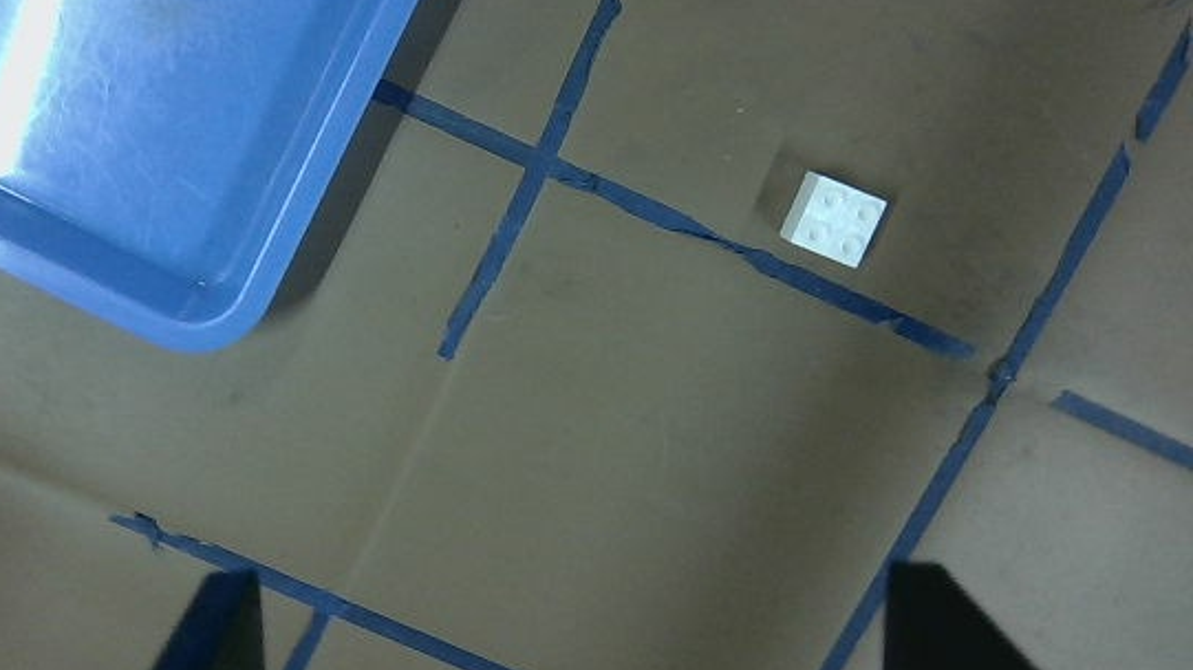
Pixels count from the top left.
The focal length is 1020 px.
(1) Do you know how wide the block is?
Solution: 36 millimetres.
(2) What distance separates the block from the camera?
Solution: 442 millimetres.
